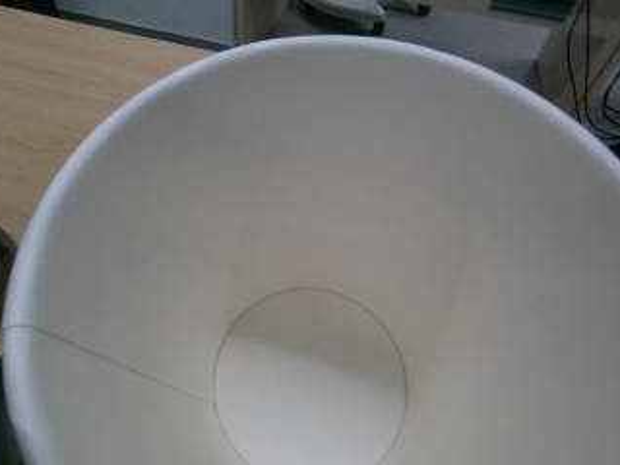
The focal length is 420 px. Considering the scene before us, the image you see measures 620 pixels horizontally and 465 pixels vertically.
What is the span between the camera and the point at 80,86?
0.380 metres

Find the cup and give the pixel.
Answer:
(343, 270)

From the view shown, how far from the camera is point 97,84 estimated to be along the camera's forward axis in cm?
38.4

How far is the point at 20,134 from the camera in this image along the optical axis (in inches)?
12.83

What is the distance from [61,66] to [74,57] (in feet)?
0.074

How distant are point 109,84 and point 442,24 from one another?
76.52 inches

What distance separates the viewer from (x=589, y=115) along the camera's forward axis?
1.441 meters

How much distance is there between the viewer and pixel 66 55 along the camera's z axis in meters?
0.413

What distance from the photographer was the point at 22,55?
404 millimetres

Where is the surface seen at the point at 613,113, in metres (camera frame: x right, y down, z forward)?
(1.015, -0.400, 1.457)

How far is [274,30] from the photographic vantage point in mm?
1770

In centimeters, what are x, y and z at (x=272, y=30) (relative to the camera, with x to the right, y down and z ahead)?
(-16.1, -85.8, 177.0)

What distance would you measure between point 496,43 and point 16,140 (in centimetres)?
203.2

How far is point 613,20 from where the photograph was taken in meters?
1.204
